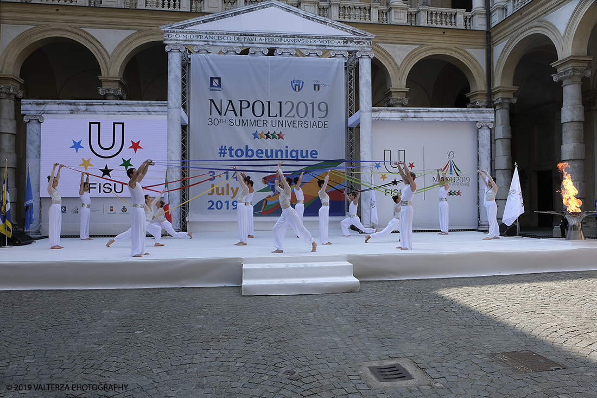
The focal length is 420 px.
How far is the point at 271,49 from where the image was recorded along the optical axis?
11531 millimetres

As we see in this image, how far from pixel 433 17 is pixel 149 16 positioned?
1054cm

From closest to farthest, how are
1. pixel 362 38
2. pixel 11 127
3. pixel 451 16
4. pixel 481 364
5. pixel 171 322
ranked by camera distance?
pixel 481 364
pixel 171 322
pixel 362 38
pixel 11 127
pixel 451 16

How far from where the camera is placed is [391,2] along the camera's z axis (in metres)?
15.9

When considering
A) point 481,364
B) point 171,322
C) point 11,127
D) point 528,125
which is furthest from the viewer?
point 528,125

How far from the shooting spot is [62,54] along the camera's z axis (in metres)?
17.5

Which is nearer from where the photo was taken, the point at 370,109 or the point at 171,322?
the point at 171,322

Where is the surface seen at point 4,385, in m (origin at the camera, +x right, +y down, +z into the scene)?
(-2.10, 1.33, 3.00)

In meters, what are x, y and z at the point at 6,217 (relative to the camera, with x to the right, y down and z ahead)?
(-6.44, 0.41, 9.27)

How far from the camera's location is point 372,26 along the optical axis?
1580 centimetres

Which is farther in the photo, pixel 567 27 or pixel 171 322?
pixel 567 27

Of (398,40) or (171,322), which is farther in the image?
(398,40)

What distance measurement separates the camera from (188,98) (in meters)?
12.0

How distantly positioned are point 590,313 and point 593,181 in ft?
45.6

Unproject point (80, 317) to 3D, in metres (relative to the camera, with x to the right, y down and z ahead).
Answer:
(-2.47, 1.34, 4.75)

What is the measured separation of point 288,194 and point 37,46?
12177 mm

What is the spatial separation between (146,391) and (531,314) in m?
4.16

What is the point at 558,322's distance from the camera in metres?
4.48

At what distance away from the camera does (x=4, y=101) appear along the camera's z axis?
547 inches

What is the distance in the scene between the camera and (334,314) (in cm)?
493

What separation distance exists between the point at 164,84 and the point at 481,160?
45.6 ft

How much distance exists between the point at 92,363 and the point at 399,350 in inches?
102

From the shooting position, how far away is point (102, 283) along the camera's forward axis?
643 centimetres
